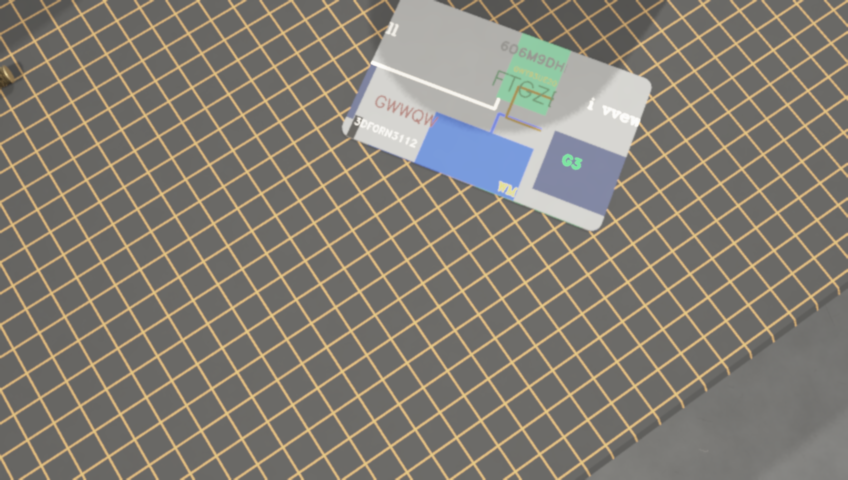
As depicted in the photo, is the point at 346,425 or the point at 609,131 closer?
the point at 346,425

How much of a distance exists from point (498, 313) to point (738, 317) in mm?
71

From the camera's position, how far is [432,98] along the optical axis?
0.248 metres

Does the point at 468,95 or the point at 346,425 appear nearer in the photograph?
the point at 346,425

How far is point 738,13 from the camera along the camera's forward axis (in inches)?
10.06

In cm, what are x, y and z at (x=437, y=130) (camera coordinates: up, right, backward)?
(3.4, 0.4, -24.5)

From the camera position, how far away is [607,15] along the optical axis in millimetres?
256

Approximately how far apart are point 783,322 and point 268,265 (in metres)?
0.155

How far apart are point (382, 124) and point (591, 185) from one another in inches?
2.67

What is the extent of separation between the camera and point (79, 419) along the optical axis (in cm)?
22.6

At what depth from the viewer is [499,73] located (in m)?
0.250

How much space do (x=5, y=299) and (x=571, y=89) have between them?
0.606 feet

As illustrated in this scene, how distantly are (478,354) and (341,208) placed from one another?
2.40 inches

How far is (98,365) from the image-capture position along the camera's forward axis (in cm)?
22.9

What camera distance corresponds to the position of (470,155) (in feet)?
0.799

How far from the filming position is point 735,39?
25.3cm

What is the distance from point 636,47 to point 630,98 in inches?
0.73

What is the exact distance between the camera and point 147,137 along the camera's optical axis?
24.6 centimetres

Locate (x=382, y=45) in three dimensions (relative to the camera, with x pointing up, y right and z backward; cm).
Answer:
(6.3, -1.3, -25.2)

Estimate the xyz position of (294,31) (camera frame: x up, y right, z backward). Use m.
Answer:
(0.068, -0.042, -0.254)
